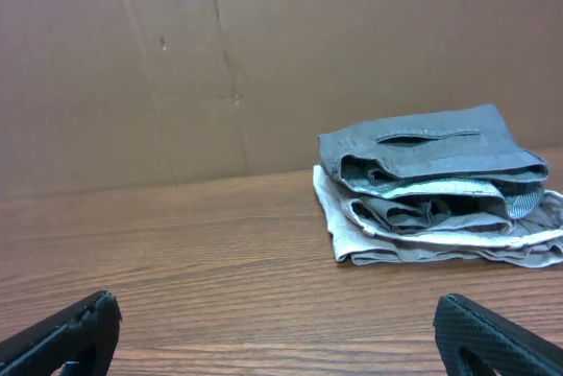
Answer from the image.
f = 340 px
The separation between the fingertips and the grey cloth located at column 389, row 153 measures 14.2in.
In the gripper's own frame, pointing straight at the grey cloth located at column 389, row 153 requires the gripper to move down.
